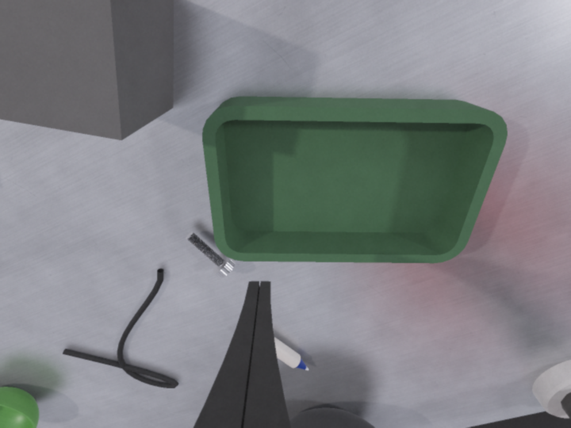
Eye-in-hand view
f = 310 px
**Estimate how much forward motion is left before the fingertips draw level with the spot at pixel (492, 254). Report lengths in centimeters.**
Approximately 10.2 cm

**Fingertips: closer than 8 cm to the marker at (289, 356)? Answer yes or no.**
No

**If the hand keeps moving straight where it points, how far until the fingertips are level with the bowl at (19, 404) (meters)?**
Approximately 0.094 m

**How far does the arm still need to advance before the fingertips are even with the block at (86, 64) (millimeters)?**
Approximately 21 mm

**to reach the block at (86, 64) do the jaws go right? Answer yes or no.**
No

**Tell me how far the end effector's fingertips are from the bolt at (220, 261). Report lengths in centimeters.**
Approximately 11.2 cm

